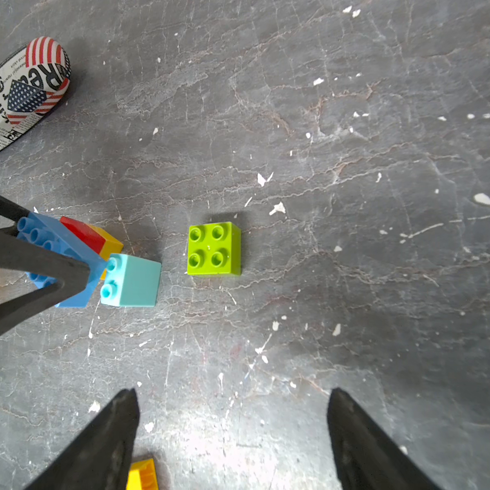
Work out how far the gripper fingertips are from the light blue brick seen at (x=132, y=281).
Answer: 11.8 centimeters
